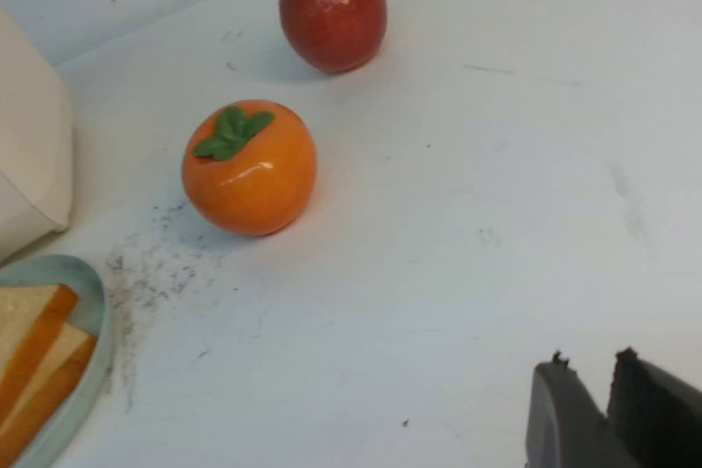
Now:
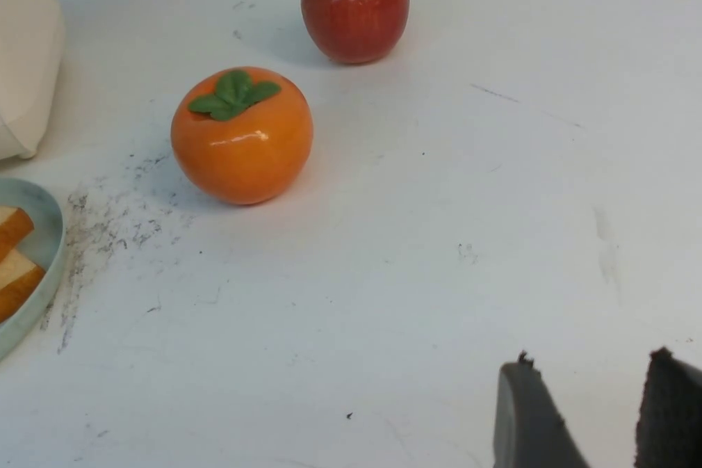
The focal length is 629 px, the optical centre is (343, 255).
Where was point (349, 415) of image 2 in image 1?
[405, 423]
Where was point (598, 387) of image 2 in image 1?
[640, 348]
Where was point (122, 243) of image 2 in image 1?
[163, 294]
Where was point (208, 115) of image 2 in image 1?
[212, 157]
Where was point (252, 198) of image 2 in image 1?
[273, 227]
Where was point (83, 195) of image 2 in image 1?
[119, 256]
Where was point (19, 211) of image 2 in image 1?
[61, 286]
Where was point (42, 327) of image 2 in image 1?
[107, 392]
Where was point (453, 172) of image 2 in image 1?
[461, 158]
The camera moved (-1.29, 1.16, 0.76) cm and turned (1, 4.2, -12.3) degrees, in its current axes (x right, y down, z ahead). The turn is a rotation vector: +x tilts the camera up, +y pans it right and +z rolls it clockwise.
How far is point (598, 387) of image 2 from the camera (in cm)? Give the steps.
Match in image 1: (640, 348)
Lens distortion: small
With the camera's turn undone = (640, 348) rotated by (-1, -4.2, 12.3) degrees = (560, 411)
Shift in x = 560 − 598 = -38 px
Pixels from centre = 560 − 343 = 217 px
Depth = (focal length × move right − pixels from centre × move ahead) / shift = (629 × (-1.29) − 217 × 0.76) / (-38) = (-811.41 − 164.92) / (-38) = -976.33 / (-38) = 25.7 cm
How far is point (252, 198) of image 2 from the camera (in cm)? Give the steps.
Match in image 1: (273, 227)
Lens distortion: small
With the camera's turn undone = (273, 227) rotated by (-1, -4.2, 12.3) degrees = (233, 218)
Shift in y = 218 − 198 = 20 px
Pixels from centre = 218 − 255 = -37 px
Depth = (focal length × move down − pixels from centre × move ahead) / shift = (629 × 1.16 − (-37) × 0.76) / 20 = (729.64 − (-28.12)) / 20 = 757.76 / 20 = 37.9 cm
